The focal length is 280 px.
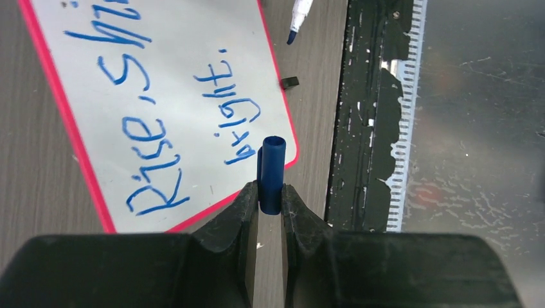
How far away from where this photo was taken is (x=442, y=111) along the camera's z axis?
458 mm

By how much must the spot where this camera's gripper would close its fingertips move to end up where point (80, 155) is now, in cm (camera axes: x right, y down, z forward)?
(-12.7, -1.8, 3.6)

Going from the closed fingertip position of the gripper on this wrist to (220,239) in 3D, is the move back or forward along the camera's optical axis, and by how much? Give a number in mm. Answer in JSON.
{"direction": "back", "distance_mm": 76}

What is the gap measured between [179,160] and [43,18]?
135 millimetres

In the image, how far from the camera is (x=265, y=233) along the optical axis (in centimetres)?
43.4

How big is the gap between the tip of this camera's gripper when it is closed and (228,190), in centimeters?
14.9

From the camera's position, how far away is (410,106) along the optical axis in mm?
451

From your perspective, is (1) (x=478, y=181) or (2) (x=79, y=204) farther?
(1) (x=478, y=181)

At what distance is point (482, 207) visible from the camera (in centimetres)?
47.3

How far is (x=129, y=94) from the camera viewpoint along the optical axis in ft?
0.726

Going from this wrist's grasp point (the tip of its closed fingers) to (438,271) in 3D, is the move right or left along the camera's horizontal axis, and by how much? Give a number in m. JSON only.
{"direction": "right", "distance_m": 0.021}

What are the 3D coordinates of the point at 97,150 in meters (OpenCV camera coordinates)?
(-0.124, -0.004, 0.196)

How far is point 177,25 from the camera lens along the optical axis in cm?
26.9

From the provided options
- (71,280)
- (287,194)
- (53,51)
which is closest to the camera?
(71,280)

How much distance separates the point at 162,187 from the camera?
0.232 meters

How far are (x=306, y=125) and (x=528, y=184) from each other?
0.410 meters

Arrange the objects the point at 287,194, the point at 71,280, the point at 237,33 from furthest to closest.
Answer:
the point at 237,33 > the point at 287,194 > the point at 71,280

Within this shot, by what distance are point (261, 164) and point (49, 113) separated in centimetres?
40.4

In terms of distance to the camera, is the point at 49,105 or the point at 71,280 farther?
the point at 49,105

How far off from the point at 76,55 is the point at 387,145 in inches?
16.40

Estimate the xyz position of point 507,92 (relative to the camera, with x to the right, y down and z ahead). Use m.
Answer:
(0.404, -0.110, 0.471)

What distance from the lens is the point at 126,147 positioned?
0.700 ft

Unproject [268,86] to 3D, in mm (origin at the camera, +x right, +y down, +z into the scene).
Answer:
(-4, -95, 378)

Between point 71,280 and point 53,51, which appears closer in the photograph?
point 71,280

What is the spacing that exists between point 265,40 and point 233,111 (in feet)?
0.451

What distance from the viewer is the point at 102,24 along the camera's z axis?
21.1cm

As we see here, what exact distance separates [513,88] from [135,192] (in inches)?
23.62
